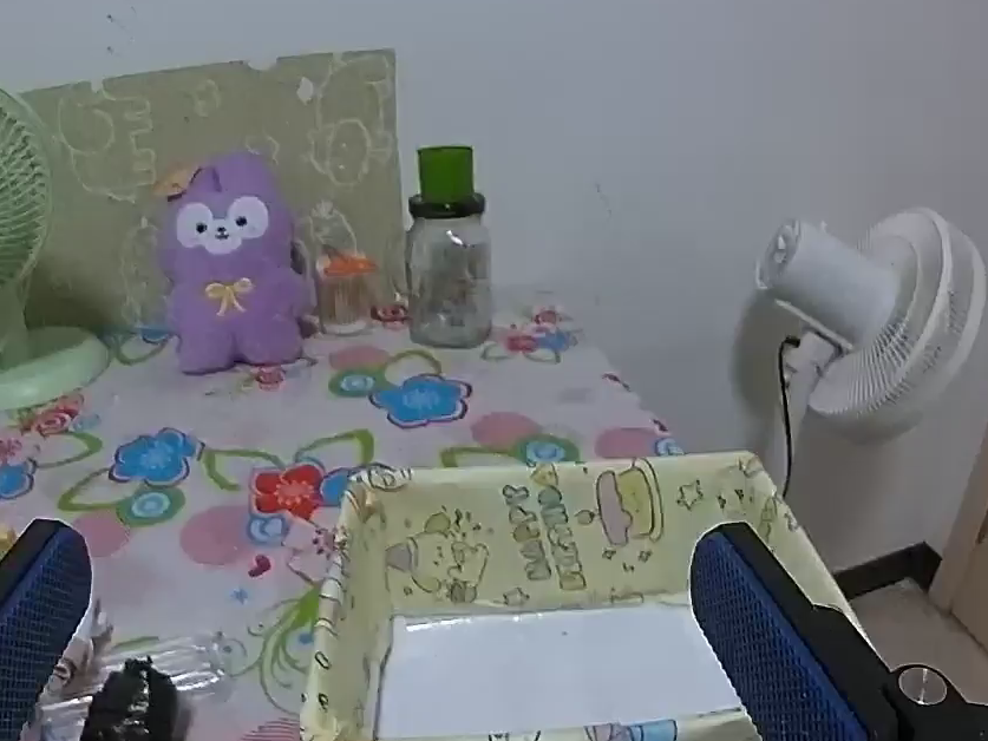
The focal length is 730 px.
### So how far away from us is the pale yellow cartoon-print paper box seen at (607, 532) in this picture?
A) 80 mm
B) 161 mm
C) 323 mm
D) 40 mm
C

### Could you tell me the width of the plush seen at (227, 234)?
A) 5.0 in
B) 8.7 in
A

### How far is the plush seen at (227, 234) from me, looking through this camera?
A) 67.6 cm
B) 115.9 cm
A

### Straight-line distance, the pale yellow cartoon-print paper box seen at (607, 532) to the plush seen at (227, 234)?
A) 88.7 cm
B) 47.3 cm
B

